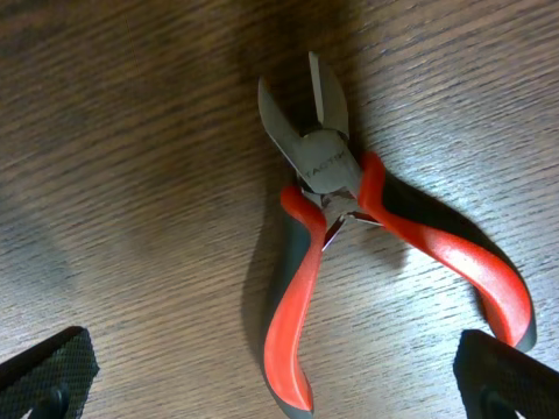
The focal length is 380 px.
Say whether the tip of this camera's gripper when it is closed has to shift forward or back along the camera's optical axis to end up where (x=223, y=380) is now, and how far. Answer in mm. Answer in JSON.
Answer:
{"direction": "forward", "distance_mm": 35}

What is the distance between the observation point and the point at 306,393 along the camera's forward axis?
0.120 metres

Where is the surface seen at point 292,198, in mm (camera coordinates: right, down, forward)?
(3, -3, 89)

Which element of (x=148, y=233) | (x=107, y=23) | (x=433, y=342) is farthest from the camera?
(x=433, y=342)

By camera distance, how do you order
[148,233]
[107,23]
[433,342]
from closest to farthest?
1. [107,23]
2. [148,233]
3. [433,342]

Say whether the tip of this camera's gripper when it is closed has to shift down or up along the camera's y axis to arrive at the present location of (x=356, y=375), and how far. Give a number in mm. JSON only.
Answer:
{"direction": "down", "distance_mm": 24}

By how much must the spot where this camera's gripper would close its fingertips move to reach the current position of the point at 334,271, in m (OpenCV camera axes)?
(0.019, -0.016, 0.016)

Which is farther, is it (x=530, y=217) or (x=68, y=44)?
(x=530, y=217)

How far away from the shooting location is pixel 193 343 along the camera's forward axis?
0.121 m

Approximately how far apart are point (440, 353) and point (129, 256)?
0.350ft

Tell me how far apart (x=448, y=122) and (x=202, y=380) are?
111 millimetres

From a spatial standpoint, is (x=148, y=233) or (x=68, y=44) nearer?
(x=68, y=44)

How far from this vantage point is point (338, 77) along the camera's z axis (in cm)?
8.6

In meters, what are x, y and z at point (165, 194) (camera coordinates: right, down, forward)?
(-0.029, -0.004, 0.096)

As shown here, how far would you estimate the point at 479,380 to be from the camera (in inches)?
3.36

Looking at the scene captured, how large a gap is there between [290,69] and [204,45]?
19mm

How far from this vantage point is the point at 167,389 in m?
0.131

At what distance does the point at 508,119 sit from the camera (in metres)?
0.093

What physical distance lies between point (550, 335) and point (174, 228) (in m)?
0.129

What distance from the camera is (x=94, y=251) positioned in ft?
0.338

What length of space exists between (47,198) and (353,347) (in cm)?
10.2

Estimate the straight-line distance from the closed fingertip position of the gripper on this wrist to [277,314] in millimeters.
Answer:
9

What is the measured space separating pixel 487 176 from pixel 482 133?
0.012 metres

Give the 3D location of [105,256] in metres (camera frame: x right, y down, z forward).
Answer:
(-0.049, 0.013, 0.104)

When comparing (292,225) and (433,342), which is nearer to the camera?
(292,225)

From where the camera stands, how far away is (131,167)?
92 mm

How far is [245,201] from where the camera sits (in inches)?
3.88
